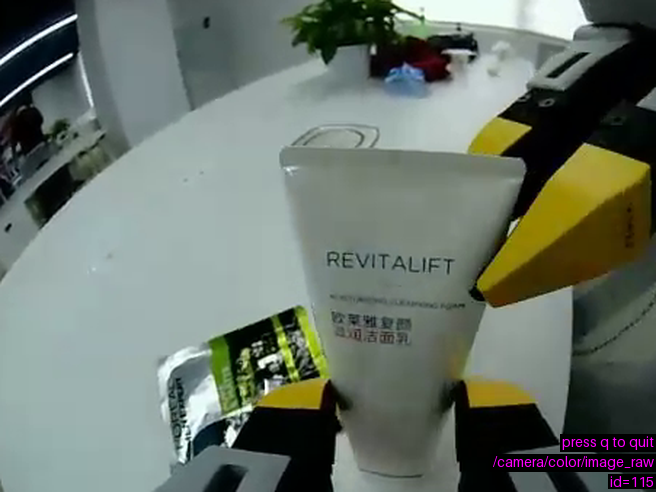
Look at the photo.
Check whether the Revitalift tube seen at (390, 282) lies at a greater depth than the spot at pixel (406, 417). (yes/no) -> No.
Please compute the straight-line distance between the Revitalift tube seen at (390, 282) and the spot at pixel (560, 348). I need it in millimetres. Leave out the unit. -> 216
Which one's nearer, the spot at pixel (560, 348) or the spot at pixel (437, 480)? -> spot at pixel (437, 480)
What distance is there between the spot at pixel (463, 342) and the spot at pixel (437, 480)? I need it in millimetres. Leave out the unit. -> 140
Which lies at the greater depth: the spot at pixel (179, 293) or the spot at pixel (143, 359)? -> spot at pixel (179, 293)
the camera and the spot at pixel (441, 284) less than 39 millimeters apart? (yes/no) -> No.
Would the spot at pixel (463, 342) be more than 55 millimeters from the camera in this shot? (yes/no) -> Yes.
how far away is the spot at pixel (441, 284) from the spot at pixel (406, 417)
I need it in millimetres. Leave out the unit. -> 60
